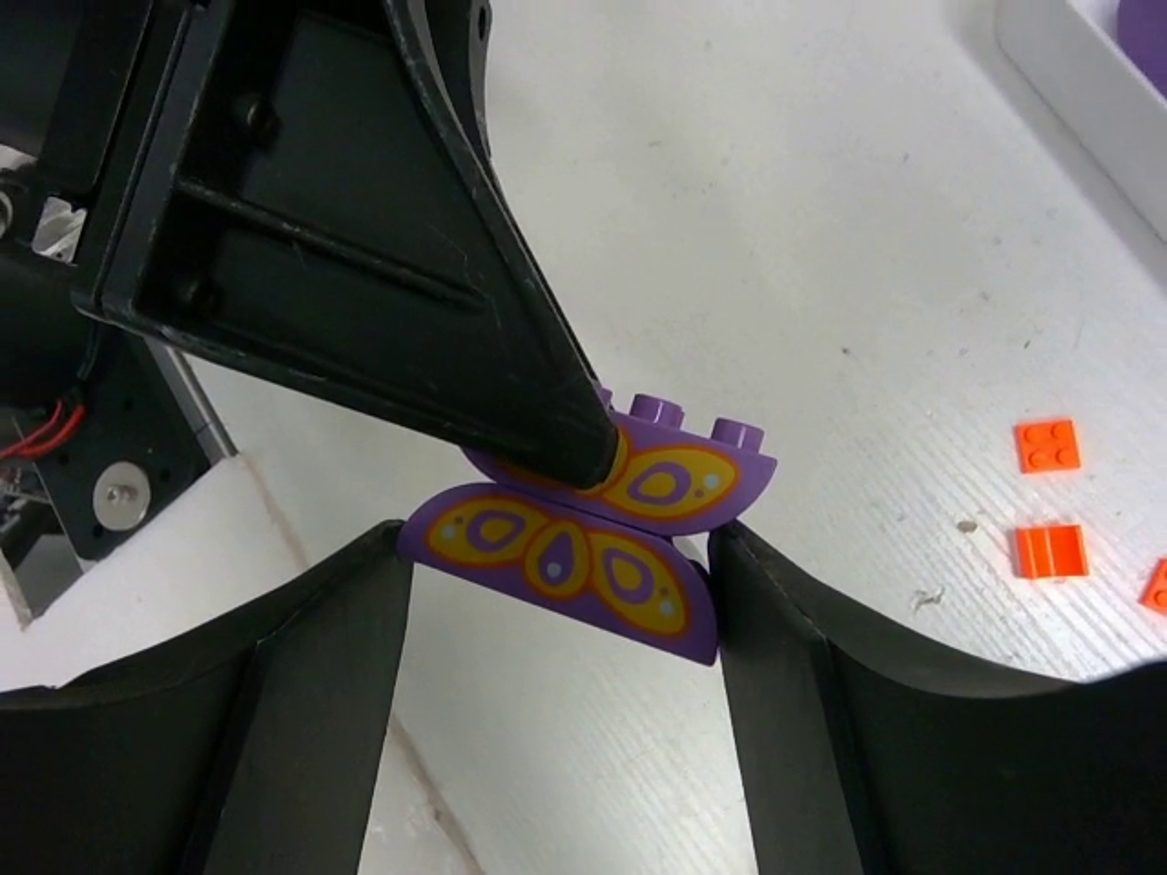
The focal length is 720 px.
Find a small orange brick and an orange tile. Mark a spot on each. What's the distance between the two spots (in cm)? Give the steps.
Small orange brick: at (1047, 445), depth ≈ 23.0 cm
Orange tile: at (1051, 551), depth ≈ 22.4 cm
Gap in the image plane ≈ 3.3 cm
Depth gap = 23.0 - 22.4 = 0.6 cm
Distance = √(gap in the image plane² + depth gap²) = √(3.3² + 0.6²) = 3.4 cm
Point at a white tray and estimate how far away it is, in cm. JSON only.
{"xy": [1060, 41], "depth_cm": 22.5}
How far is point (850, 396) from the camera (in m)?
0.249
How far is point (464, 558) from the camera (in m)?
0.134
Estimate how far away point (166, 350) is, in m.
0.319
